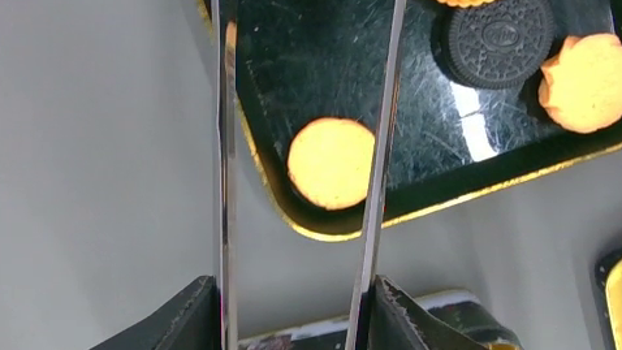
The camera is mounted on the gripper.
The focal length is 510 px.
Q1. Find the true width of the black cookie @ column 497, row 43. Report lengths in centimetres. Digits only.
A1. 4.7

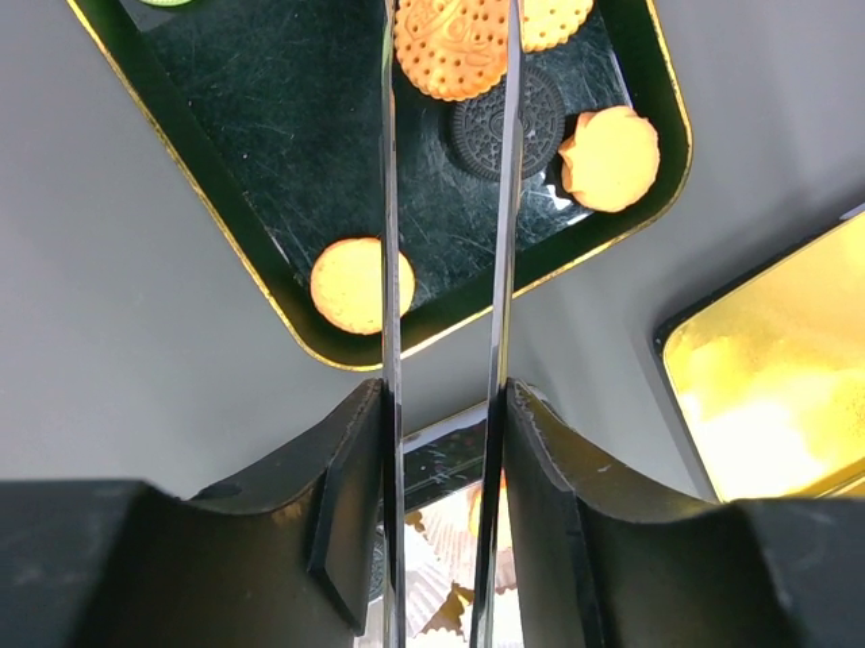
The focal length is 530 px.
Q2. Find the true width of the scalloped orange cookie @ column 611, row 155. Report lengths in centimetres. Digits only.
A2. 4.1

